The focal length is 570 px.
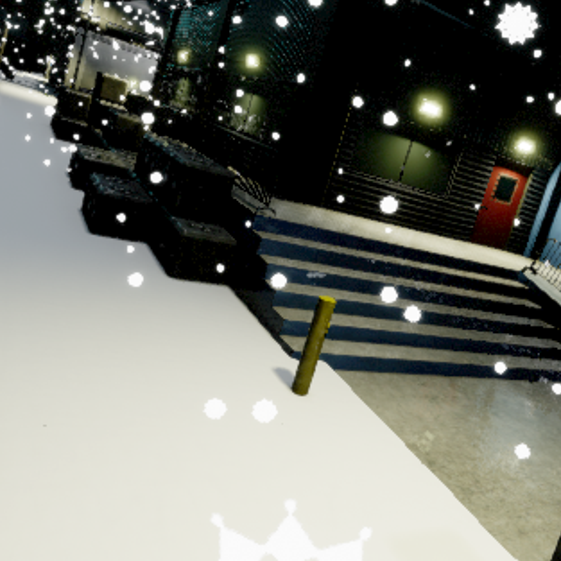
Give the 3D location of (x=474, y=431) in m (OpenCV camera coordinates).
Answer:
(2.54, 1.94, 7.29)

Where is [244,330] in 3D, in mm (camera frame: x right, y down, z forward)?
(-432, 670, 8344)

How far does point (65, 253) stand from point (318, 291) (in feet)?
13.1

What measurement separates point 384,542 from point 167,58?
24.8 m

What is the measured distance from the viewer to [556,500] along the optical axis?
608cm

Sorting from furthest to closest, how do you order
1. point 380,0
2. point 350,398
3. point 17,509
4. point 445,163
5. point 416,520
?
point 445,163 → point 380,0 → point 350,398 → point 416,520 → point 17,509

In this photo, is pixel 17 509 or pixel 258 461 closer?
pixel 17 509

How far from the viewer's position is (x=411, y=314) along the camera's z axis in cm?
557

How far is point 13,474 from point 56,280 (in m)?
4.30

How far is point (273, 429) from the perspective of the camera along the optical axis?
19.4 feet

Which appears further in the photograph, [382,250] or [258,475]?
[382,250]

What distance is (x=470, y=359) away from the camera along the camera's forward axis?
936cm

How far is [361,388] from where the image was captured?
7735 mm

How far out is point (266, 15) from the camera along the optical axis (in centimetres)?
1560

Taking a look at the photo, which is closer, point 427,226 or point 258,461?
point 258,461

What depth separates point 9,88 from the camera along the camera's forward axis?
131 ft

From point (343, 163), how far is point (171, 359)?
7442 mm

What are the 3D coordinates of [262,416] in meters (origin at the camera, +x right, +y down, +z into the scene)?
(-0.09, 0.93, 4.15)

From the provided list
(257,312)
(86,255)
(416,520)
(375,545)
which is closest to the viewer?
(375,545)

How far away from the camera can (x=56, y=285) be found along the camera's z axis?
323 inches

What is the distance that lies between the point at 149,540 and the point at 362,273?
6574 mm

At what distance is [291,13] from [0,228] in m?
8.48

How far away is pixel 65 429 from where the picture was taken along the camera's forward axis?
16.9 ft
